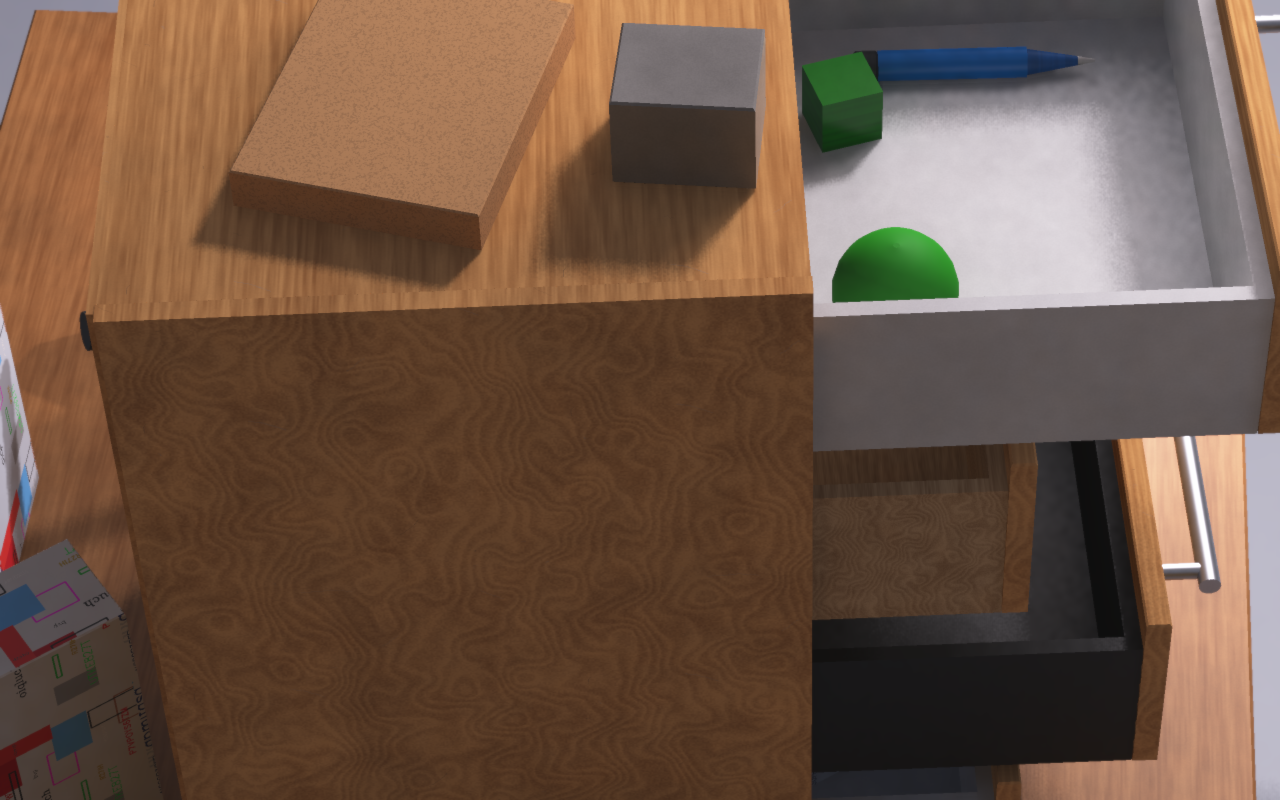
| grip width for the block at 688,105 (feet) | 0.2 |
